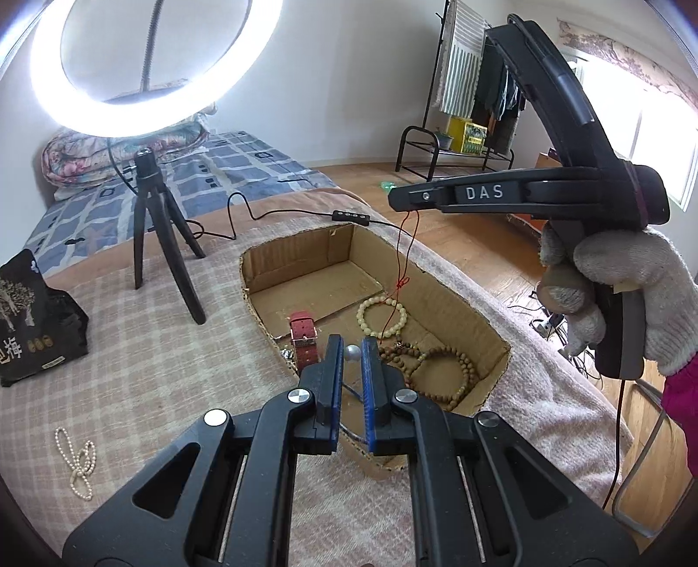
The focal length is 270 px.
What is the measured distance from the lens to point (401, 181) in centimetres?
173.2

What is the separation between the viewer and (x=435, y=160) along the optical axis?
1613mm

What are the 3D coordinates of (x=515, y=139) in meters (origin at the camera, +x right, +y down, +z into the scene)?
(1.750, -1.432, 2.181)

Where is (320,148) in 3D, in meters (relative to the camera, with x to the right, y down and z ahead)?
(-0.201, -0.864, 1.699)

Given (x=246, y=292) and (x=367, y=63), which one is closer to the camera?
(x=246, y=292)

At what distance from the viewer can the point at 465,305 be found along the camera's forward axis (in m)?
0.26

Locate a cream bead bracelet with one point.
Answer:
(382, 315)

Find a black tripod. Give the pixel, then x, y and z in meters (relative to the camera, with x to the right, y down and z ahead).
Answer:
(162,236), at (-0.202, -0.042, 0.237)

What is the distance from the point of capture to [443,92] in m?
1.44

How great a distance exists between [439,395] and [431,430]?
18.8 cm

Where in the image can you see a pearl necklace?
[81, 462]

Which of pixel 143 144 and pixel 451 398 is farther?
pixel 143 144

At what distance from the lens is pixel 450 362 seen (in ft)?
0.85

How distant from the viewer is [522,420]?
0.21m

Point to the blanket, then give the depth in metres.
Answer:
(153, 349), 0.231 metres

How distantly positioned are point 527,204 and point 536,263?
1371 millimetres

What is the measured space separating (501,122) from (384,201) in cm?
154.8

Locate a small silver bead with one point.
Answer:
[352, 352]

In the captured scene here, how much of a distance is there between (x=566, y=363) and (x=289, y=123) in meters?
1.74

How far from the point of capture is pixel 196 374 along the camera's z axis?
0.22m

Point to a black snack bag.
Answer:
(35, 319)

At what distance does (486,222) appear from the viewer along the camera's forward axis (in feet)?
4.62
